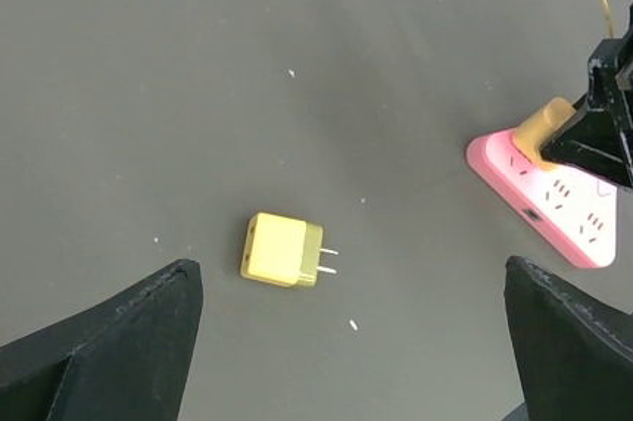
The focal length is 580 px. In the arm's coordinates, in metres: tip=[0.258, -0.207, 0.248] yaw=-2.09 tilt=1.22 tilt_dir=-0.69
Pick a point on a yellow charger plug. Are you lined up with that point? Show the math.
Yellow charger plug: at (283, 252)
Spot straight below the gripper: (192, 335)
Gap right in the picture ≈ 0.047 m
Gap up in the picture ≈ 0.050 m
Picture right, in the arm's axes = (cos(yaw), sin(yaw)) = (cos(-2.09), sin(-2.09)) = (-0.496, -0.868)
Picture up, in the arm's axes = (-sin(yaw), cos(yaw)) = (0.868, -0.496)
Move = gap right · picture right + gap up · picture up = 0.047 · (-0.496, -0.868) + 0.050 · (0.868, -0.496) = (0.020, -0.066) m
New position = tip + move = (0.258, -0.207) + (0.020, -0.066) = (0.278, -0.273) m
Length of the move = √(0.020² + (-0.066)²) = 0.069 m
Lined up (within 0.02 m)? 0.069 ≥ 0.02, so no
